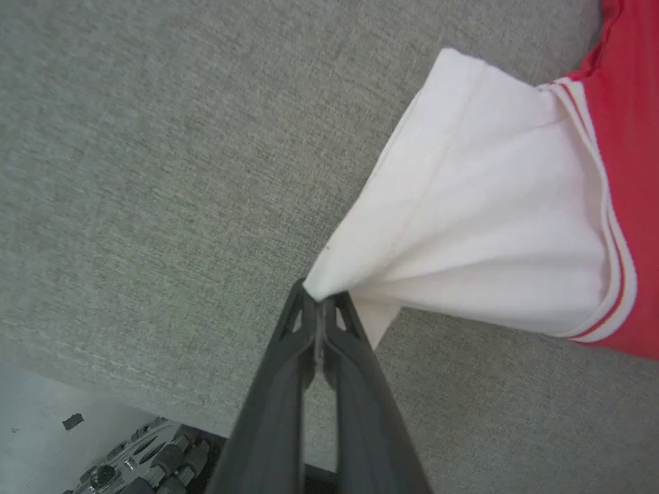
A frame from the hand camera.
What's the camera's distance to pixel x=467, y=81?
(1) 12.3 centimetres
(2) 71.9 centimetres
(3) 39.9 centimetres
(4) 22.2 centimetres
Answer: 1
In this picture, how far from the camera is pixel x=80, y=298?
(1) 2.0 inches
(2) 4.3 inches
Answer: 2
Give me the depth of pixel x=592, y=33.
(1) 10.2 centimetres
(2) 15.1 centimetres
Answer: 2
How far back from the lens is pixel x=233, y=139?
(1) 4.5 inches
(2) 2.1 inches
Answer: 1
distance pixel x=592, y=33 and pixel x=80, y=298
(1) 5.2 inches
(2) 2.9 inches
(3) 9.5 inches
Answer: 3
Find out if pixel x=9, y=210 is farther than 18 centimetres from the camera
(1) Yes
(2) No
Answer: 2
